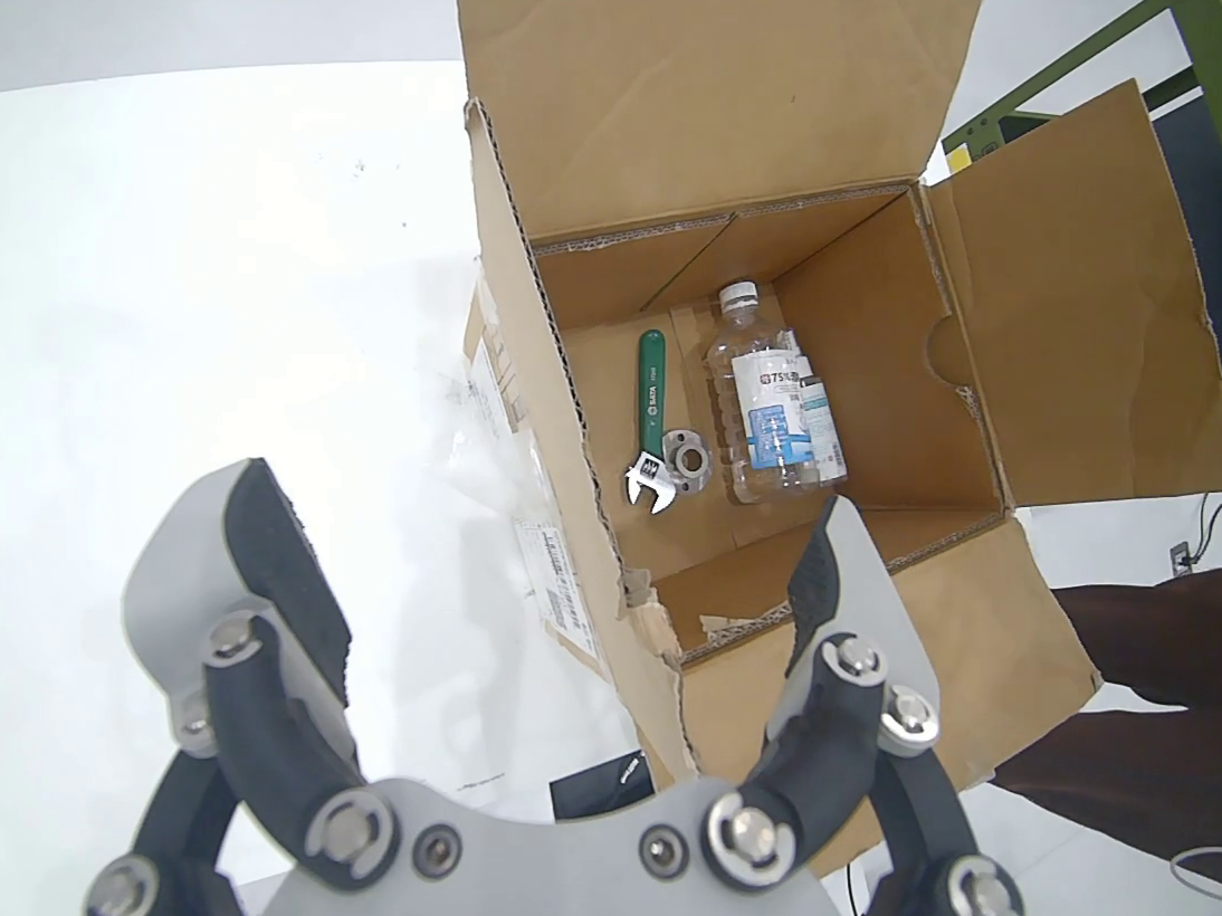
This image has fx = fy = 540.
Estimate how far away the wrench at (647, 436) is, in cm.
45.4
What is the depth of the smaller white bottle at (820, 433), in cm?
47.0
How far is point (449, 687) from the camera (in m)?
0.402
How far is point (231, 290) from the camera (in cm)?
38.3
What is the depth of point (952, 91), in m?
0.306
